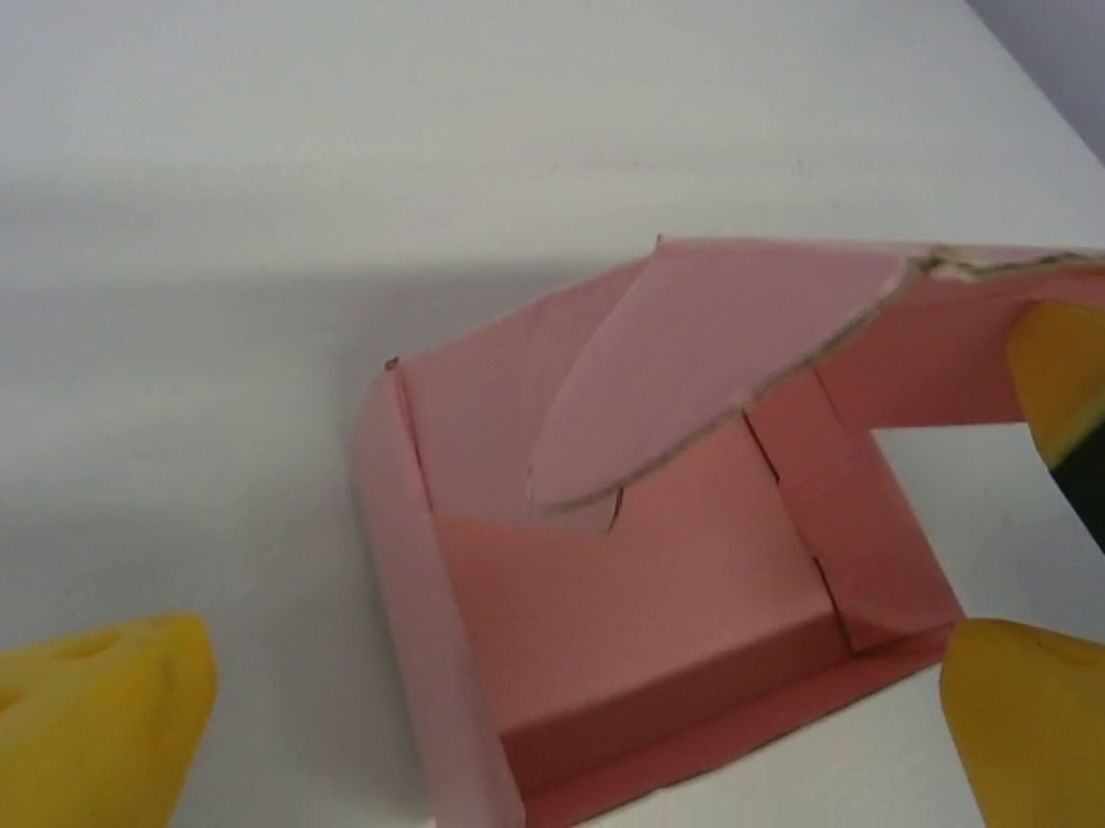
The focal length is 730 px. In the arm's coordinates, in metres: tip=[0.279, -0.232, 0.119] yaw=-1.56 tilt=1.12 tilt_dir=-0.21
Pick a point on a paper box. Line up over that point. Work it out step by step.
Paper box: pixel (650, 550)
Where the gripper would land: (440, 734)
Error right in the image ≈ 0.070 m
Error up in the image ≈ 0.063 m
Image right, in the arm's axes = (cos(yaw), sin(yaw)) = (cos(-1.56), sin(-1.56)) = (0.011, -1.000)
Image up, in the arm's axes = (-sin(yaw), cos(yaw)) = (1.000, 0.011)
Move = error right · image right + error up · image up = 0.070 · (0.011, -1.000) + 0.063 · (1.000, 0.011) = (0.064, -0.069) m
New position = tip + move = (0.279, -0.232) + (0.064, -0.069) = (0.343, -0.301) m
Distance to move = √(0.064² + (-0.069)²) = 0.094 m
Lined up before moving (within 0.02 m)? 0.094 ≥ 0.02, so no
